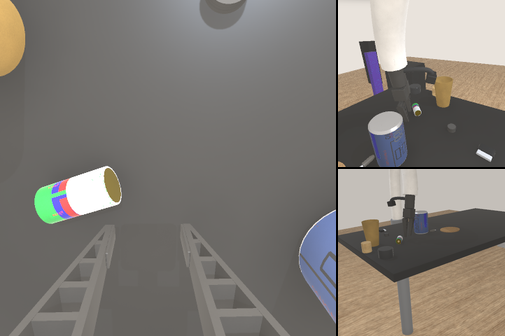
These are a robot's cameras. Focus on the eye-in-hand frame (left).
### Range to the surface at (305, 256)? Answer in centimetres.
15.5 cm

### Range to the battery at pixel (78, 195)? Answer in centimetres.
14.0 cm

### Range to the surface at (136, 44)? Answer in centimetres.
14.0 cm

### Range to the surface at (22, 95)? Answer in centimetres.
15.2 cm

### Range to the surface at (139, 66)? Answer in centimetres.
14.3 cm

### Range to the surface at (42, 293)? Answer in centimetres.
19.4 cm

